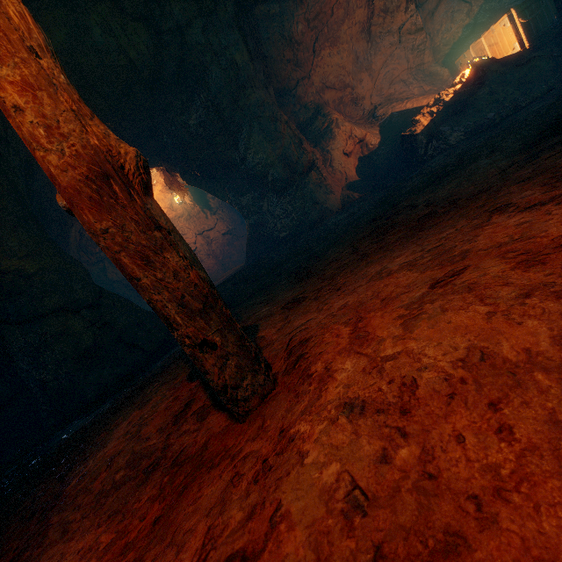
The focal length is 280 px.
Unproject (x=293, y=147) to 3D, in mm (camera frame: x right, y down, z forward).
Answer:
(332, -3487, 7316)

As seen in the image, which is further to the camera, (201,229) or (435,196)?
(201,229)

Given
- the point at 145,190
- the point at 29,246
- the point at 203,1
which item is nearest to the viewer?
the point at 145,190

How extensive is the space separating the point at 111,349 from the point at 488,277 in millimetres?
4977

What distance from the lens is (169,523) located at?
1.00m

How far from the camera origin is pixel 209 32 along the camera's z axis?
568 cm

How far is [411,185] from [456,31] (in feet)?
28.5

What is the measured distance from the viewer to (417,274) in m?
1.61

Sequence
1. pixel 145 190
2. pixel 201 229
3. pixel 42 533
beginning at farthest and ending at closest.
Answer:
pixel 201 229, pixel 42 533, pixel 145 190

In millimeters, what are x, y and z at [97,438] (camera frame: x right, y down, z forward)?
(-1586, 1365, 2434)

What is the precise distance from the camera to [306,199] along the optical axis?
735 cm

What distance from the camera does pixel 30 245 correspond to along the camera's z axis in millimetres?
4285

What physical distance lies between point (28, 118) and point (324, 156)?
7826 millimetres

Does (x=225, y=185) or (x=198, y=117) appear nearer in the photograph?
(x=198, y=117)

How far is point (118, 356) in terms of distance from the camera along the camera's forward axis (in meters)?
4.43

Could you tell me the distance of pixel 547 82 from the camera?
213 inches

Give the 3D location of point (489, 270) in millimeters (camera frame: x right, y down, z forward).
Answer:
(859, -42, 1157)

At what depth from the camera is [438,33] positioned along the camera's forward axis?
9133 mm

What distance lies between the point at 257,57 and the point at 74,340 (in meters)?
7.43

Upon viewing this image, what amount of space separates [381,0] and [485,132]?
19.6 ft

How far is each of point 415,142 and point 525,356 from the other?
7896 millimetres

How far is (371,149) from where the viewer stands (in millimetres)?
8766
